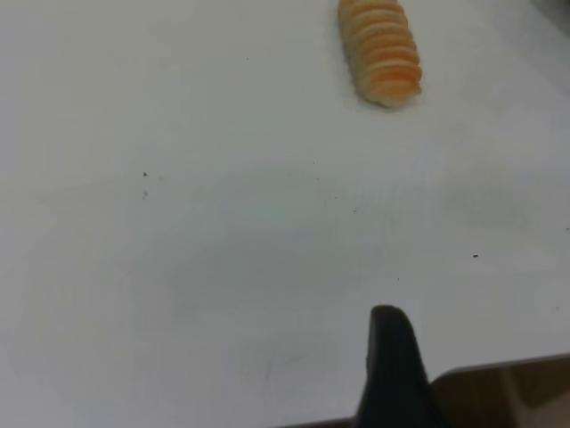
dist the bread at (380, 50) to the point at (338, 15): 3 inches
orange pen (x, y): Not in view
the point at (473, 190) depth value: 19 inches
range offset the point at (76, 100) behind the point at (4, 273): 3 inches
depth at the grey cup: Not in the image
